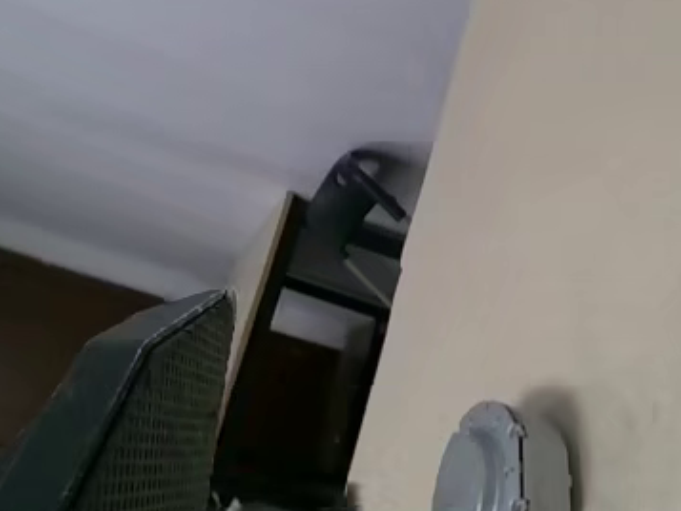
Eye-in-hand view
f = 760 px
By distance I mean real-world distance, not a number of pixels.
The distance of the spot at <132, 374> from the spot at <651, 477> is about 10 in.
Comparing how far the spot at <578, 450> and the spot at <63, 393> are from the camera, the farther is the spot at <578, 450>.
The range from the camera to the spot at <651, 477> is 11 in.
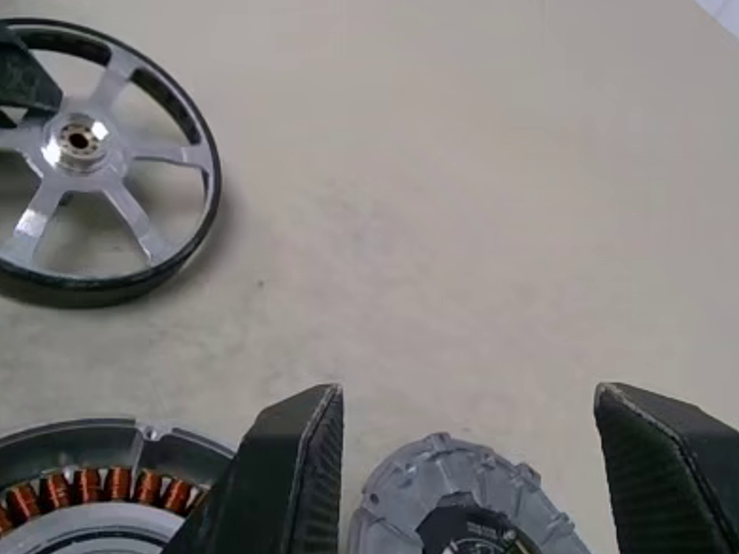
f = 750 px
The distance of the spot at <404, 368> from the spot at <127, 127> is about 4 in.
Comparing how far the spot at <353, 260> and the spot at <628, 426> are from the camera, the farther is the spot at <353, 260>.
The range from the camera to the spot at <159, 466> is 6 in.
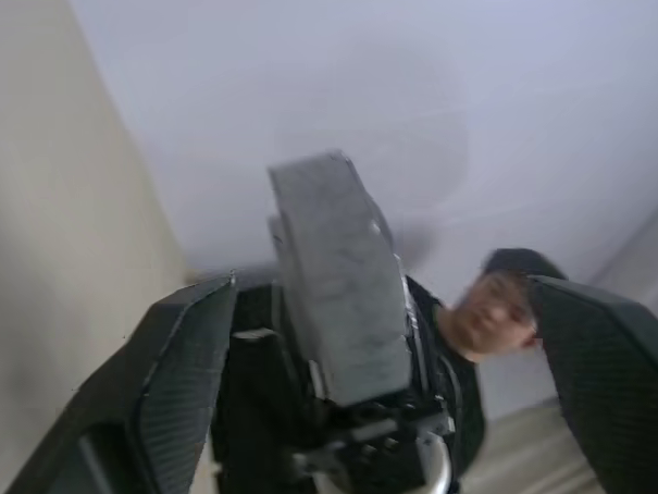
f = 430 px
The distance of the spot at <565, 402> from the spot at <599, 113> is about 37 in.
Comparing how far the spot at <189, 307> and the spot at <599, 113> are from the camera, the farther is the spot at <599, 113>.
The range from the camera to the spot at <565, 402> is 3 in.
